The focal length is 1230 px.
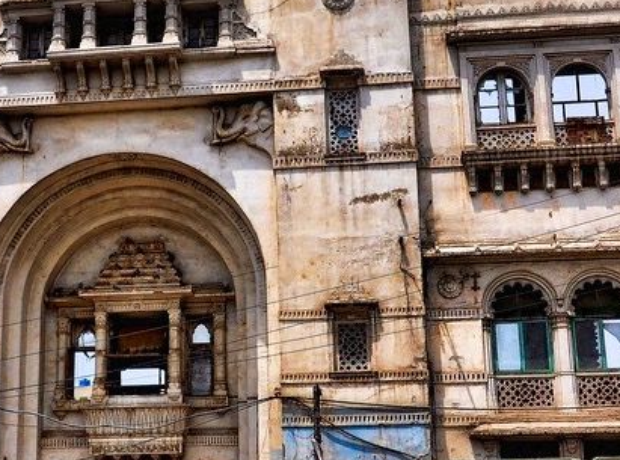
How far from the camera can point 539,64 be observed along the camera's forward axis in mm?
25876

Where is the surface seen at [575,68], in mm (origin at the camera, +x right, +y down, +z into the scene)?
(5450, -3334, 26078)

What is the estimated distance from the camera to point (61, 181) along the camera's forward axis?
26.1 metres

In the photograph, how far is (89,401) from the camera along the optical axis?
25.7 m

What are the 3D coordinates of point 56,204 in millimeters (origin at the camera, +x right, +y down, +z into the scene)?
(-5519, -562, 26398)

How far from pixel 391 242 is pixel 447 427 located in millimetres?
3734

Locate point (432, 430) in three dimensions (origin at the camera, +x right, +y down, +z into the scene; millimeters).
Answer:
(2306, 3819, 23679)

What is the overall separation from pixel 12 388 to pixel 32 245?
3.14 meters

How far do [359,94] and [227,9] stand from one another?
3.44m

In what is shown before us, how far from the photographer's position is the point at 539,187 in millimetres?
25216

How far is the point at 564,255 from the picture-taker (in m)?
24.7

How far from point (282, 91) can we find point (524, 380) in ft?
24.8

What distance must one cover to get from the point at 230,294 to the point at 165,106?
4.25 meters

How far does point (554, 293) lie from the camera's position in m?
24.7

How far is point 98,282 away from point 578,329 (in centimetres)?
1010

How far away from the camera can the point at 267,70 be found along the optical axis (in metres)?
25.8

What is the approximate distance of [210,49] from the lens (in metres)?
25.8

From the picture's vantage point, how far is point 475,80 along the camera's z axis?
85.2ft
